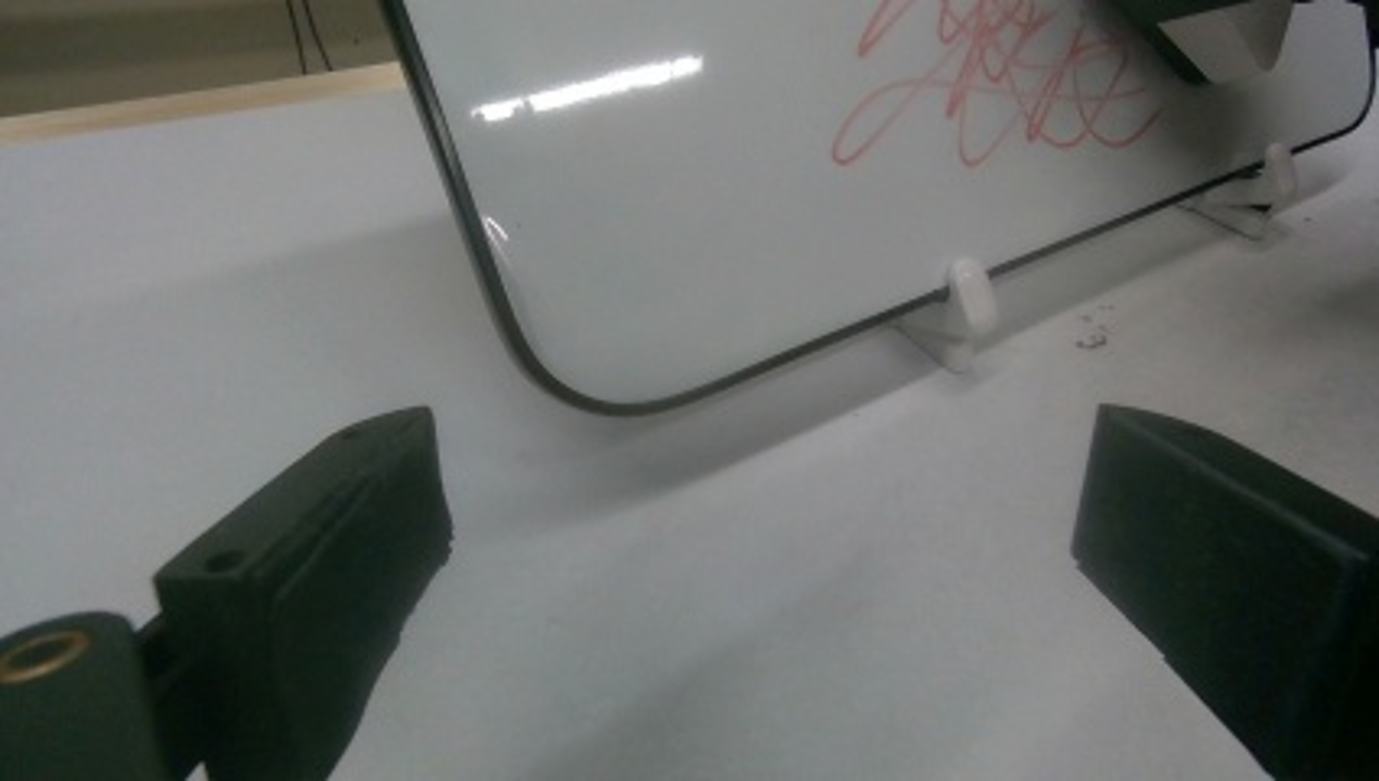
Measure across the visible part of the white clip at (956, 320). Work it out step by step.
True span ≈ 2.8 cm
Edges: (928, 350), (990, 284)
Span in pixels = √((990 - 928)² + (350 - 284)²) = 91 px
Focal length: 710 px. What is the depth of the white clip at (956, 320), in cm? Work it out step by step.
Depth = focal length · true span / span in pixels = 710 · 2.8 / 91 = 21.8 cm
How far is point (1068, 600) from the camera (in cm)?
17.0
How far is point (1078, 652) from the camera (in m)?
0.161
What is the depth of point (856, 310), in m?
0.195
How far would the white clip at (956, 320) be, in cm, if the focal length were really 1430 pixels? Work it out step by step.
Depth = focal length · true span / span in pixels = 1430 · 2.8 / 91 = 44.0 cm
